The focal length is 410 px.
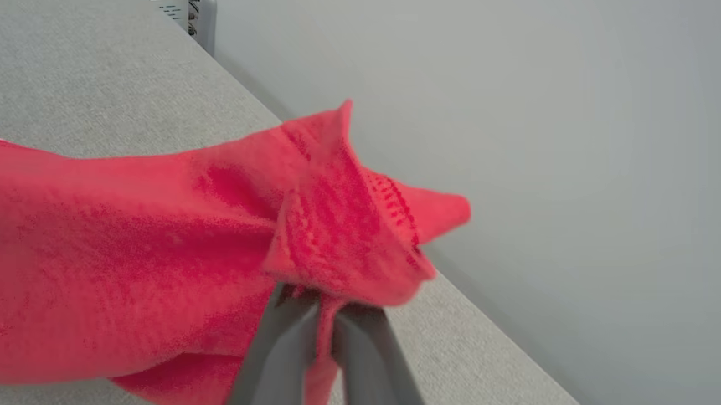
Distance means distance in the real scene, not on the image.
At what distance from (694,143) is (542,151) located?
12.9cm

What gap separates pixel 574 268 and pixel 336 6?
45.1 cm

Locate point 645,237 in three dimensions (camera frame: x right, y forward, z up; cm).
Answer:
(28.5, 44.4, -3.5)

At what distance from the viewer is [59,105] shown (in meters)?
0.337

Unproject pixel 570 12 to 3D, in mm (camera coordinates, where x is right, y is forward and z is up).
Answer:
(189, 395, 172)

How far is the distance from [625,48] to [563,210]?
178 millimetres

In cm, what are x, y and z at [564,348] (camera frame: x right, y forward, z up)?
(26.7, 57.1, -19.4)

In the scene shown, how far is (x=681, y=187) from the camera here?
1.319 ft

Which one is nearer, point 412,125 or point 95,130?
point 95,130

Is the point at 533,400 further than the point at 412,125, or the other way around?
the point at 412,125

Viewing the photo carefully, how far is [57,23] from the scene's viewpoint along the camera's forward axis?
1.312 ft

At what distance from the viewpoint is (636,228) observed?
0.445 m

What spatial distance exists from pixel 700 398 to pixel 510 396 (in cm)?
29.1

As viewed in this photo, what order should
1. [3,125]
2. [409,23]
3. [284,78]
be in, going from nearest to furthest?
[3,125] < [409,23] < [284,78]

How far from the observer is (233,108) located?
42.4 centimetres

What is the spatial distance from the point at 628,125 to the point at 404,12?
267 mm

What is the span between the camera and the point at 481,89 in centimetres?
48.4

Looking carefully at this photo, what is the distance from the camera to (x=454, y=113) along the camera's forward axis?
1.713 ft

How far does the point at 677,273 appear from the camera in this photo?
439 millimetres

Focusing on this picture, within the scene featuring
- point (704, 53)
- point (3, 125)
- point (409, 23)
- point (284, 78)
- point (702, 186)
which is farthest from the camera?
point (284, 78)

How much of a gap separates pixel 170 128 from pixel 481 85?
0.339 m

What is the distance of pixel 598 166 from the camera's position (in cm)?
44.2
